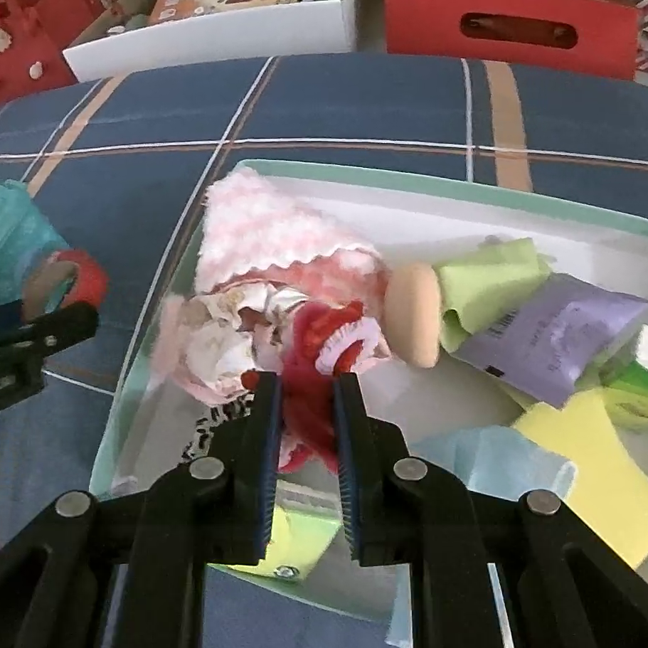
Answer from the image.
(1) Check the length of the beige sponge. I need it in cm. Just the number.
Solution: 4.7
(2) Order the red handbag and the purple pouch by distance to the camera: which is closest?
Solution: purple pouch
(3) need distance the purple pouch @ [558, 331] to the red carton @ [501, 11]
I need it in cm. Just the number.
Solution: 42.8
(4) How far apart, point to point, are the white bin @ [216, 39] and the beige sponge @ [413, 314]? I need it in cm. Just the number.
Solution: 43.4
